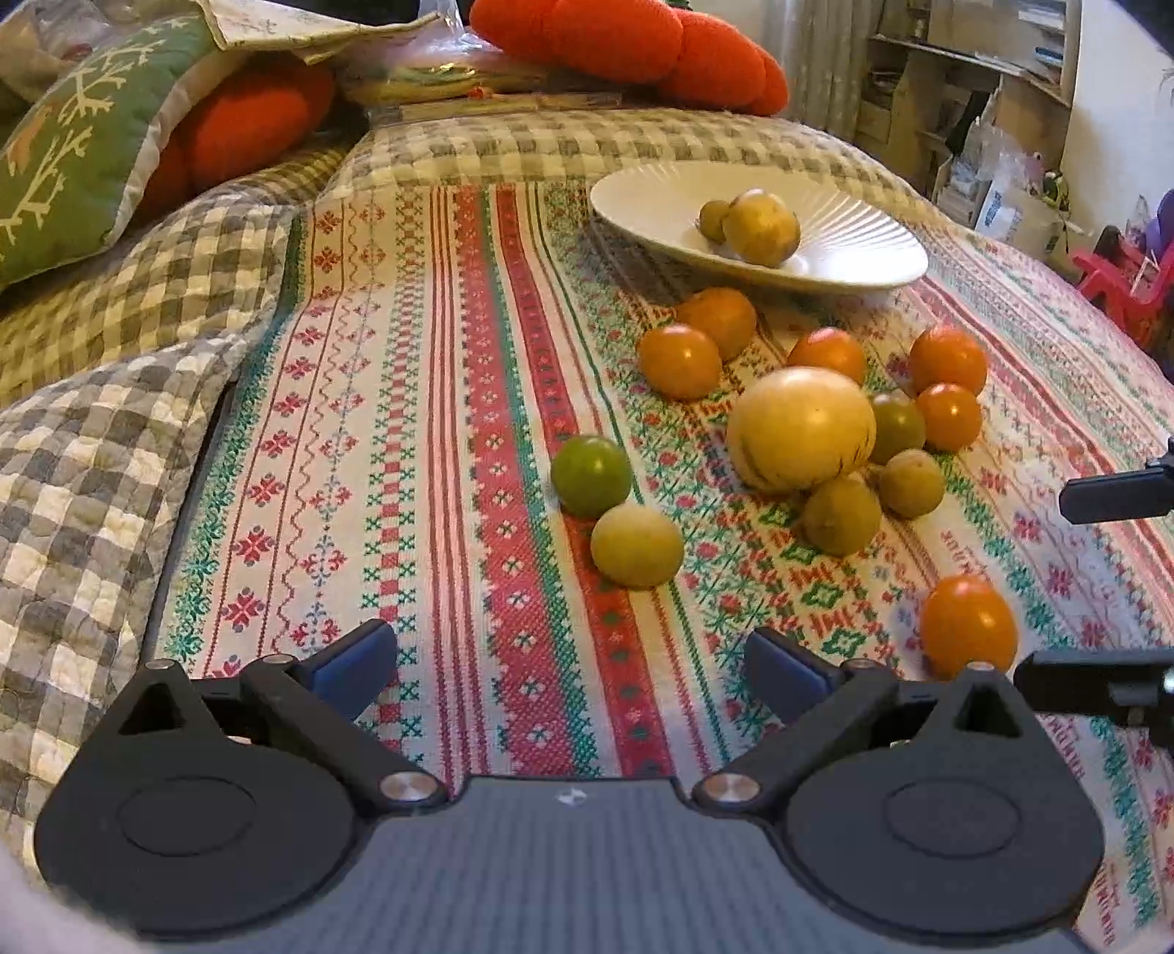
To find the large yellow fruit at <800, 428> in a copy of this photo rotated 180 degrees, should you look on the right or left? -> Left.
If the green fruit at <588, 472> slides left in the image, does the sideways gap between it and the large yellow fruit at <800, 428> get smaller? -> No.
